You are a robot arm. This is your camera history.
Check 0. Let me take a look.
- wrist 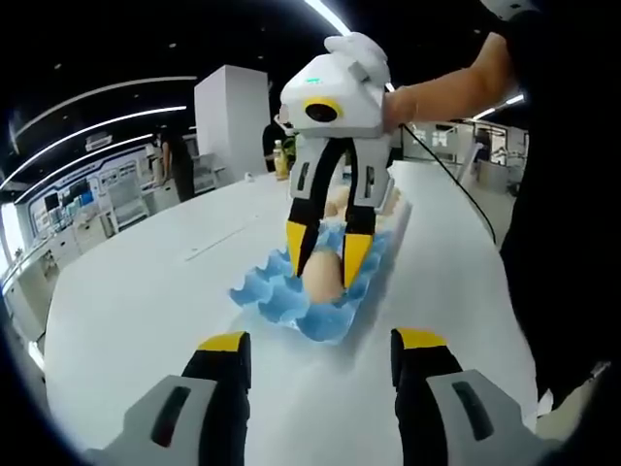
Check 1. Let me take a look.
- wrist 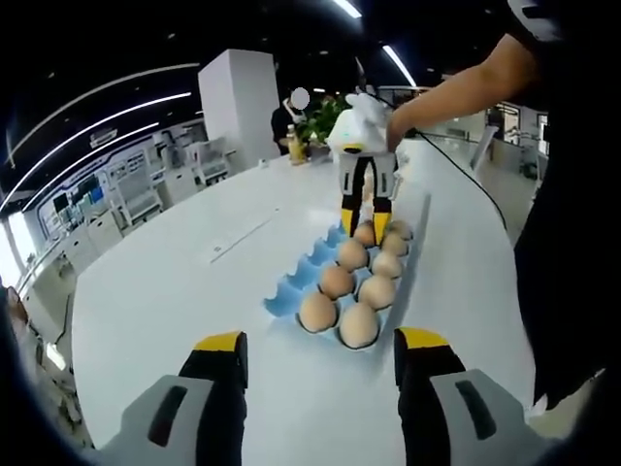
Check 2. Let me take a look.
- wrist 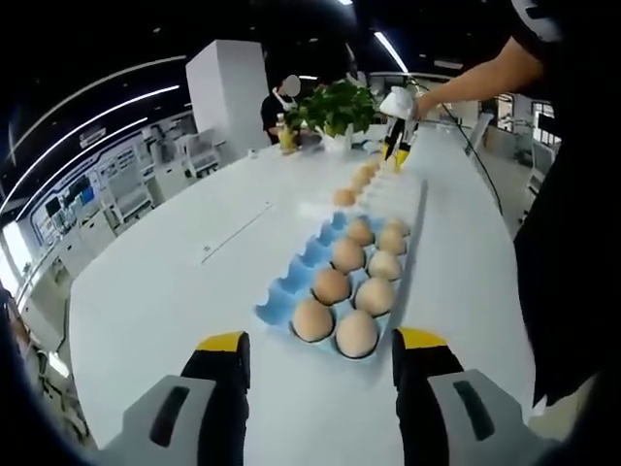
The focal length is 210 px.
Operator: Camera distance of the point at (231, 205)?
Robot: About 542 millimeters.
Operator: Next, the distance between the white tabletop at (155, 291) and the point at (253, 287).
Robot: About 220 millimeters.
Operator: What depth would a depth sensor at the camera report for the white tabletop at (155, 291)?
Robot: About 297 millimeters.
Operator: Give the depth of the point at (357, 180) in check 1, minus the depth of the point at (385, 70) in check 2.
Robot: -3623 millimeters.
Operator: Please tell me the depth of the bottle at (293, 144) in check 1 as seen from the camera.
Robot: About 927 millimeters.
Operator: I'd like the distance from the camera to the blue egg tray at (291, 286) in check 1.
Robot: About 259 millimeters.
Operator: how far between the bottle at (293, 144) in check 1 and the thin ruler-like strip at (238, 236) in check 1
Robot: About 662 millimeters.
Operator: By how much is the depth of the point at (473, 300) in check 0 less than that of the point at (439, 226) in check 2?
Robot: 138 millimeters.
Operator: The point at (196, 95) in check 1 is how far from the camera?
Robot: About 3538 millimeters.
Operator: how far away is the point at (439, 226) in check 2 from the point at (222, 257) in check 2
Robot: About 414 millimeters.
